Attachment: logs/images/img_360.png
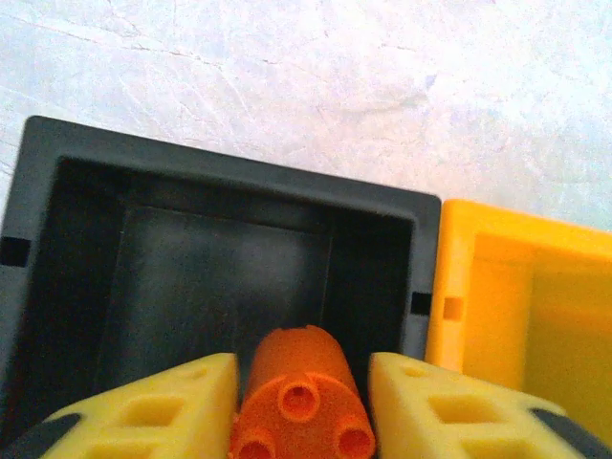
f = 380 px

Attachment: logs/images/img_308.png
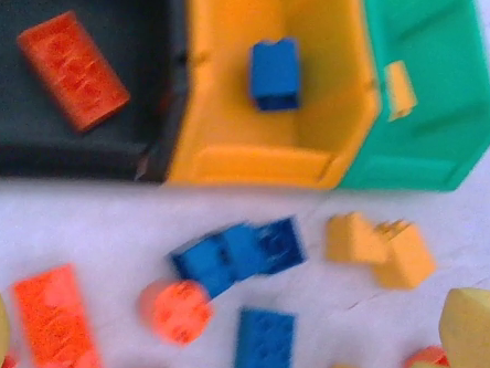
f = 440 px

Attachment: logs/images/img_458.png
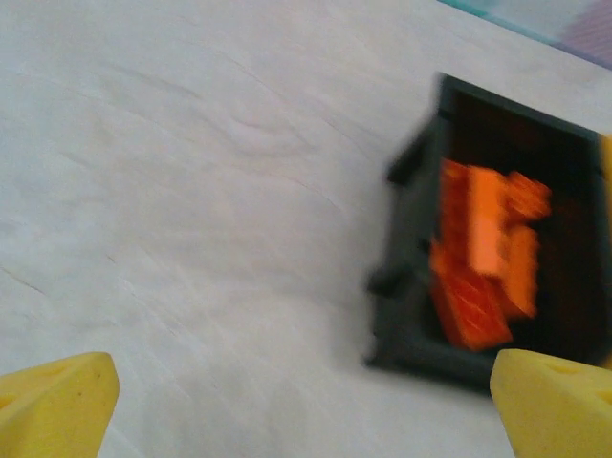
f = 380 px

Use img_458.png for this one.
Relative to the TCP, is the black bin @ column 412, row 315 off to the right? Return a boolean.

True

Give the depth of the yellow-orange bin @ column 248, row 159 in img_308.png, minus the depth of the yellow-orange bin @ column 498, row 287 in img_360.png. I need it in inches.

2.1 inches.

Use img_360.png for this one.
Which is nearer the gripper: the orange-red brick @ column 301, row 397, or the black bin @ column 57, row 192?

The orange-red brick.

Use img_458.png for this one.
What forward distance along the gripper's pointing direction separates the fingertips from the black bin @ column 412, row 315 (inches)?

3.2 inches.

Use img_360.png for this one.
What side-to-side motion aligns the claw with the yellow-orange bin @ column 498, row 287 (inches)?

Right: 4.3 inches.

